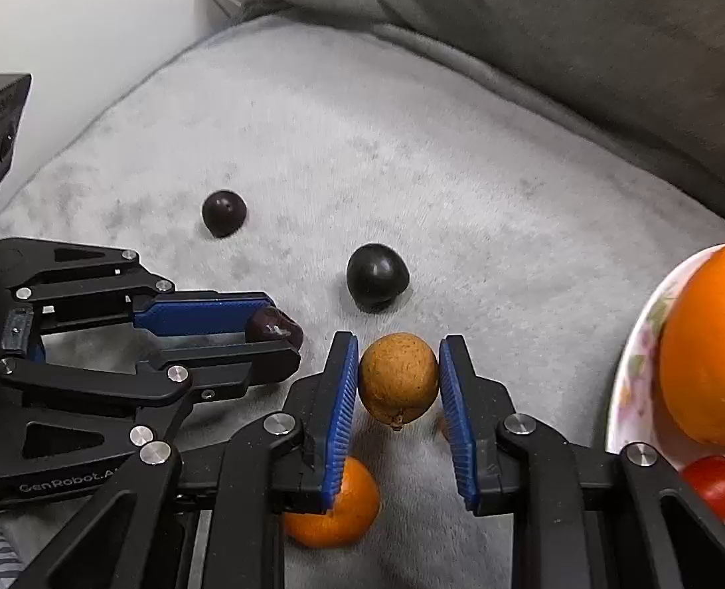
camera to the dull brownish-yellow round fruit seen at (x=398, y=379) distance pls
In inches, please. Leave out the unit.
4.8

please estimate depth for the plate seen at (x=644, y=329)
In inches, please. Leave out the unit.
5.1

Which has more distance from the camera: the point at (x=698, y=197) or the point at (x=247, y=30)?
point at (x=247, y=30)

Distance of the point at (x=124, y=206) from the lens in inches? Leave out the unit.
9.6

